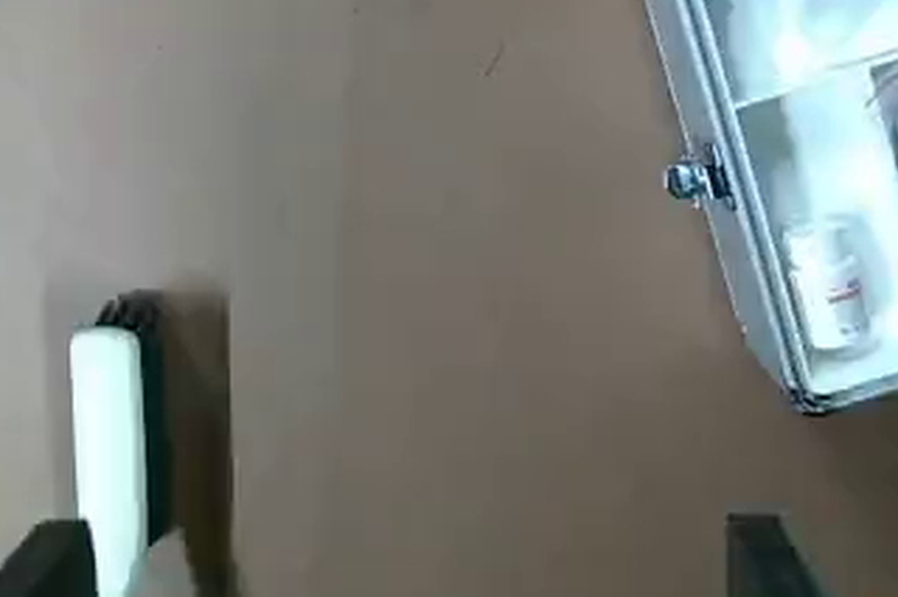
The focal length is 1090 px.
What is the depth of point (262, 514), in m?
0.65
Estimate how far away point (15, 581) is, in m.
0.12
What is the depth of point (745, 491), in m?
0.64
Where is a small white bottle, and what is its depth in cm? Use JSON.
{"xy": [818, 248], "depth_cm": 52.2}
